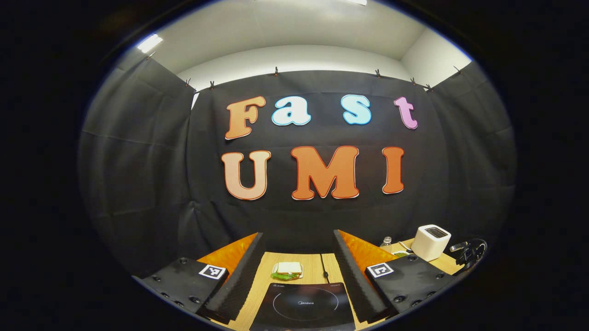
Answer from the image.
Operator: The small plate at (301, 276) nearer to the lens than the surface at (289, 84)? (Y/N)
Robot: Y
